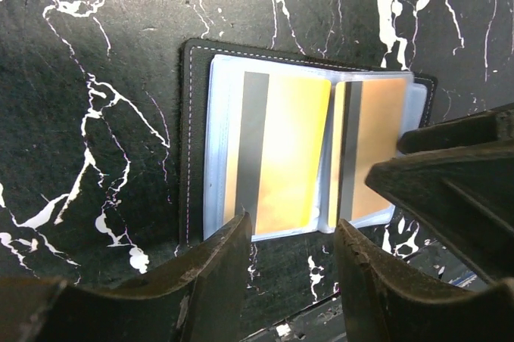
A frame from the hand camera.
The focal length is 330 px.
Query: Depth estimate for the tan credit card seen at (275, 134), please.
Result: 16.5 cm
Query: Could you tell me how far to the left or right the tan credit card seen at (275, 134) is from the fingers?
Result: left: 0.7 cm
